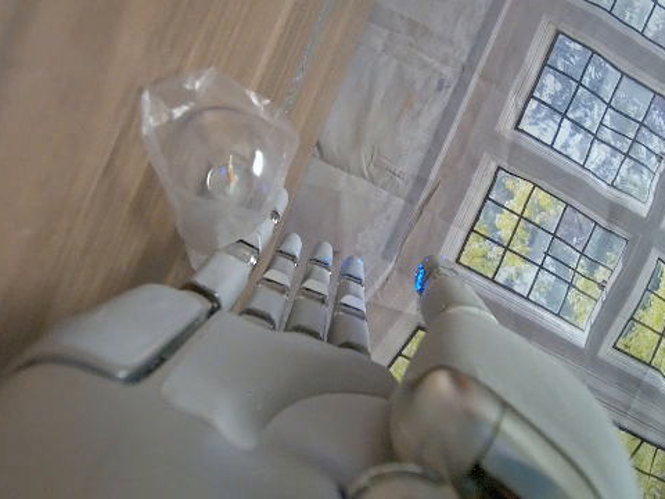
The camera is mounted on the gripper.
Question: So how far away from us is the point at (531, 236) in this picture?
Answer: 53.0 cm

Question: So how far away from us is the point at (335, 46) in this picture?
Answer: 36.7 cm

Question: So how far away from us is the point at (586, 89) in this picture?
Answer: 54.2 cm

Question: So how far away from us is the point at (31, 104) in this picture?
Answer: 6.7 cm

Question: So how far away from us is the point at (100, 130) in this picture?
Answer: 8.7 cm

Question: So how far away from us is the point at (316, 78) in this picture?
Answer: 33.0 cm

